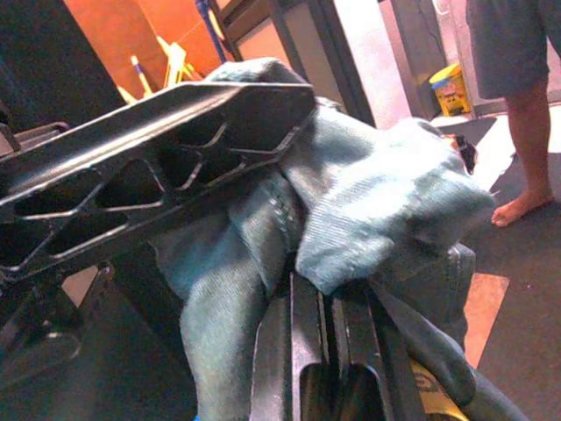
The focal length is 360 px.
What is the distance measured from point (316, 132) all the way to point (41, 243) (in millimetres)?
72

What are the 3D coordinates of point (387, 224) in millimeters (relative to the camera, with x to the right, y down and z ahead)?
(23, 4, 77)

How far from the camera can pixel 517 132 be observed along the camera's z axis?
3.166 feet

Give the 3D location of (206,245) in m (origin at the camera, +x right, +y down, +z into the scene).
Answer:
(-0.020, 0.011, 0.096)

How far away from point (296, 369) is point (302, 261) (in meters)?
0.022

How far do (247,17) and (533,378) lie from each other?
1120 millimetres

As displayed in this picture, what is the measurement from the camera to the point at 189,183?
0.085m

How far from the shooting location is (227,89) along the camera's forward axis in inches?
3.25

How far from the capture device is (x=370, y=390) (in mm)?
62

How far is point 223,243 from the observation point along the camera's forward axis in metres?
0.095

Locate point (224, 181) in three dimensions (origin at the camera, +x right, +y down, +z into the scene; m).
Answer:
(-0.014, -0.006, 0.090)

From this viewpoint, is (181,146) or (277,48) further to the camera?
(277,48)

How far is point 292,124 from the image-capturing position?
97 millimetres

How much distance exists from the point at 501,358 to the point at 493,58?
2.443ft

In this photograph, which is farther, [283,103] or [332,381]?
[283,103]

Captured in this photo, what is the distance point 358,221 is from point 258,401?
1.58 inches

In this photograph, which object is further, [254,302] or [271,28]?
[271,28]

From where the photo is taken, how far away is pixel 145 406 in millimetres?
410

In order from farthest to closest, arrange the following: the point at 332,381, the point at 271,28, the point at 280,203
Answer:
the point at 271,28 > the point at 280,203 > the point at 332,381

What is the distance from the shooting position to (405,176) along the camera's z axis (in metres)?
0.081

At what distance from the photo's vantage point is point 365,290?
0.076m

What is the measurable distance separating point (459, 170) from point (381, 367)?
0.158 ft

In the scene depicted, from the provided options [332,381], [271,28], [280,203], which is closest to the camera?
[332,381]
